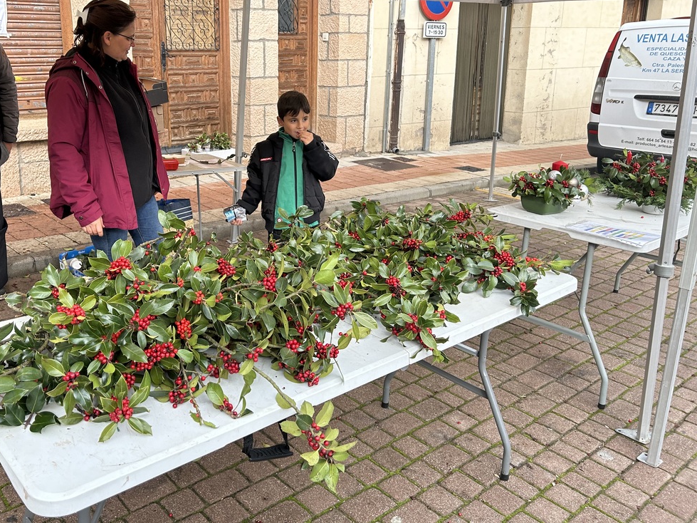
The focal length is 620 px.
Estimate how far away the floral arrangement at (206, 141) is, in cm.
522.3
